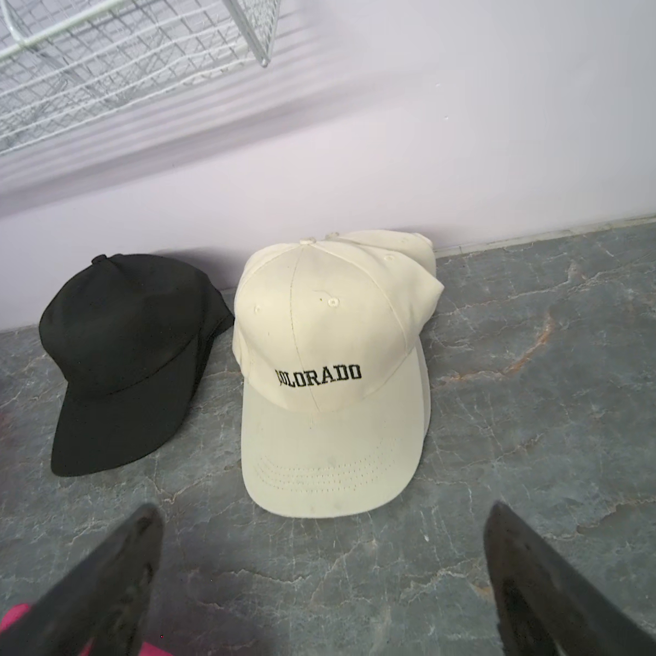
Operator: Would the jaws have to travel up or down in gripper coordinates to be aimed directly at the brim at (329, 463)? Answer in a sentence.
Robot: To aim directly at the brim at (329, 463), the end effector must shift, in its own frame, down.
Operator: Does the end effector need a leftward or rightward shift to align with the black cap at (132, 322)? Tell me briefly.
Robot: Hmm, left.
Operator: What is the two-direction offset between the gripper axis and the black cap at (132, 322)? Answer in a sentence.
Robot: Go 19.1 cm to the left and 8.0 cm down.
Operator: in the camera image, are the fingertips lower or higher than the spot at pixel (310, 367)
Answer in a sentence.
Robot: The fingertips are lower in the camera image.
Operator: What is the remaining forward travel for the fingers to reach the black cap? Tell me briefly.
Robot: 26.7 cm ahead.
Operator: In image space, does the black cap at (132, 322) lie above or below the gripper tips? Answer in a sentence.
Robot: In the photo, the black cap at (132, 322) is above the gripper tips.
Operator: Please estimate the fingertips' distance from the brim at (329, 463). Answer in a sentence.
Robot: The gap is 21.5 cm.
